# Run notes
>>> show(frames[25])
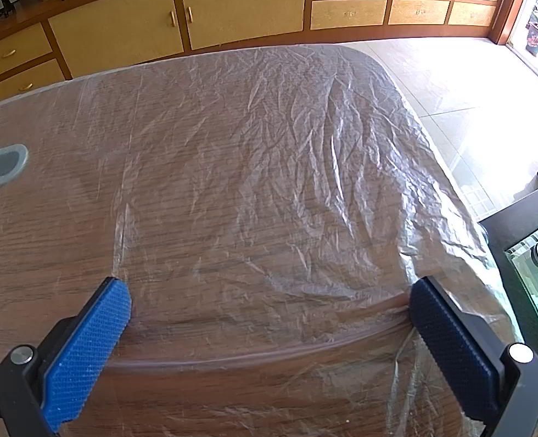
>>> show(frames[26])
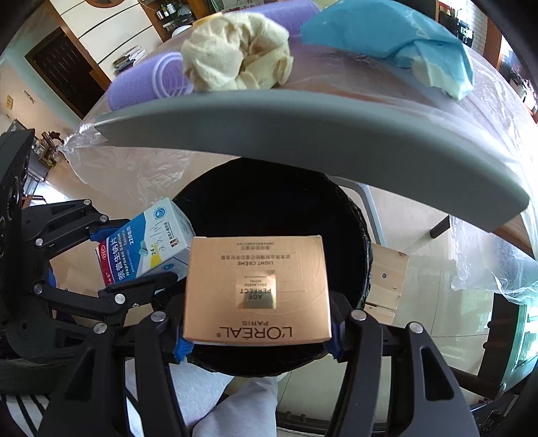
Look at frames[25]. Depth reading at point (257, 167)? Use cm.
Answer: Roughly 15.3 centimetres.
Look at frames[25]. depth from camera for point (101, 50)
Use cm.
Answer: 122.2 centimetres, roughly.
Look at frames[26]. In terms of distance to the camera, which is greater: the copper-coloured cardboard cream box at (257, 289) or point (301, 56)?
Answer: That would be point (301, 56).
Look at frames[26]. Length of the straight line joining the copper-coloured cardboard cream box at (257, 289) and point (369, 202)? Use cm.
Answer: It comes to 78.5 centimetres.
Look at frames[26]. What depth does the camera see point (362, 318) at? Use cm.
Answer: 7.3 centimetres, roughly.
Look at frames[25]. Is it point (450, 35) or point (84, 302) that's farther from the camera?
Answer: Point (450, 35) lies farther out.
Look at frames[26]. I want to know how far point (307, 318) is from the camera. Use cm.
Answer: Approximately 7.5 centimetres.
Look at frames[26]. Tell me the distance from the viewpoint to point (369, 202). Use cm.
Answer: Approximately 72.5 centimetres.
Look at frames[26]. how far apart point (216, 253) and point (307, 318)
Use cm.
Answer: approx 4.6 centimetres
